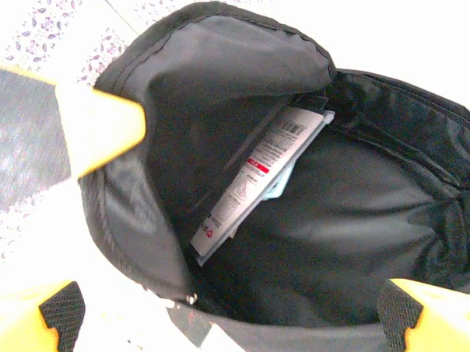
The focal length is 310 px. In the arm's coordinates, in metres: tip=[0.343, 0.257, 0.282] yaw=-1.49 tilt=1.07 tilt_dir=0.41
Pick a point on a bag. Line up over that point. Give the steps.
Bag: pixel (378, 204)
Spot straight below the gripper: (369, 333)
Gap right in the picture ≈ 0.035 m
Gap up in the picture ≈ 0.123 m
Picture right, in the arm's axes = (cos(yaw), sin(yaw)) = (cos(-1.49), sin(-1.49)) = (0.081, -0.997)
Picture up, in the arm's axes = (-sin(yaw), cos(yaw)) = (0.997, 0.081)
Move = gap right × picture right + gap up × picture up = 0.035 × (0.081, -0.997) + 0.123 × (0.997, 0.081) = (0.125, -0.025) m
Goal = tip + move = (0.343, 0.257) + (0.125, -0.025) = (0.468, 0.232) m
Distance to move = √(0.125² + (-0.025)²) = 0.127 m
Already lined up (within 0.02 m)? 0.127 ≥ 0.02, so no
